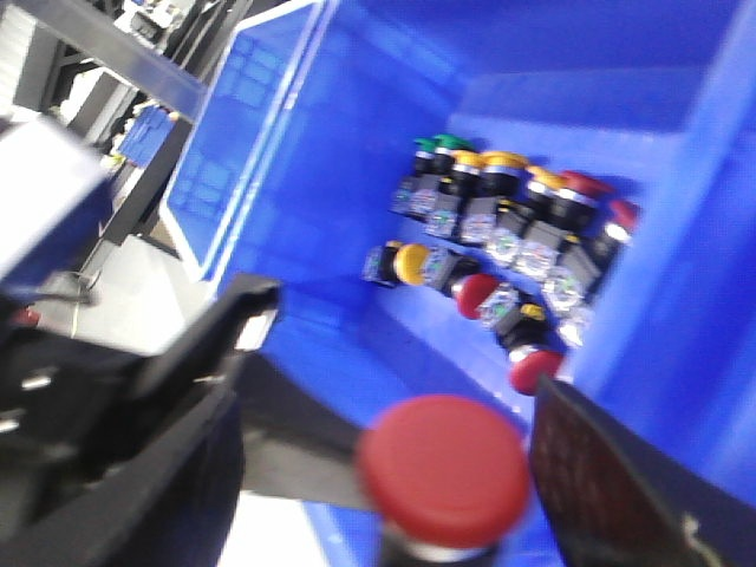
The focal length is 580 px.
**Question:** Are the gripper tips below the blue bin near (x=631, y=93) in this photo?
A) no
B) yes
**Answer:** B)

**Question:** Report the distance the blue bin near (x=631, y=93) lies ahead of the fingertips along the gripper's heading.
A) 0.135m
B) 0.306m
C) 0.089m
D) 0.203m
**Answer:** B)

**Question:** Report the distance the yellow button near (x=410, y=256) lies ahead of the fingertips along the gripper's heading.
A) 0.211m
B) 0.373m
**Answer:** B)

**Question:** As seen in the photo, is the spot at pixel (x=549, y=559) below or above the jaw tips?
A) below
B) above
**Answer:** A)

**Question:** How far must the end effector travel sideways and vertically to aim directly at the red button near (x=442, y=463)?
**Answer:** 0.012m right, 0.009m down

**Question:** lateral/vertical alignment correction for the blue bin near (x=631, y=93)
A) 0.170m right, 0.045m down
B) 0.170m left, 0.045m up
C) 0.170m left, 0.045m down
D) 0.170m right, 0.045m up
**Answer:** D)

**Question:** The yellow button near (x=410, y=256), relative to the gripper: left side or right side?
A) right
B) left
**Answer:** A)

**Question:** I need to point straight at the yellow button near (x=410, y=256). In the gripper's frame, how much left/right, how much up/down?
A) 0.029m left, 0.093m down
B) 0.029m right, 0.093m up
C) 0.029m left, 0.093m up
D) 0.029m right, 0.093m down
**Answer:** D)

